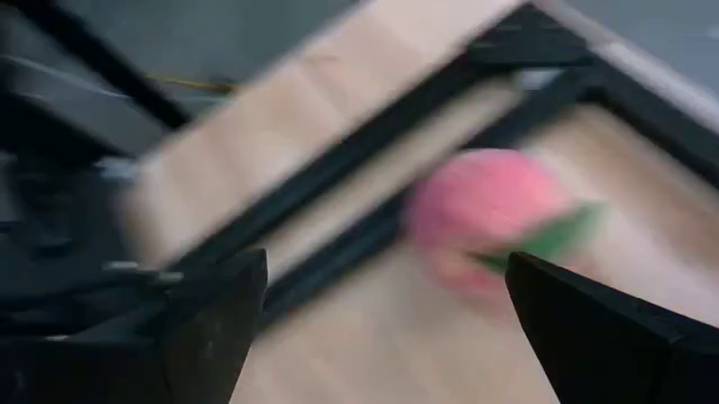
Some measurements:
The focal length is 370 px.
- From the jaws, how far left or right is the pink peach at pixel 483,219 (inches)? Positive means right.
= 1.7
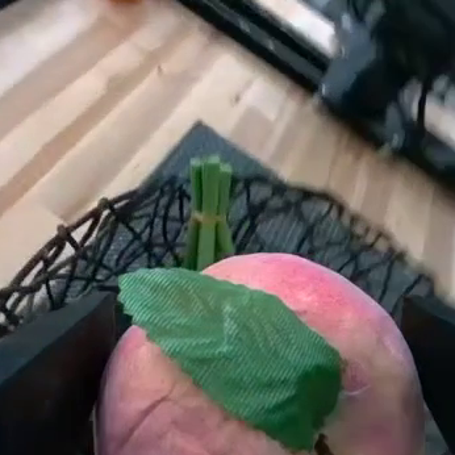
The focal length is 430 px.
- From the jaws, how far left or right is the pink peach at pixel 250,382 (inches)? Count right as positive.
= -0.2
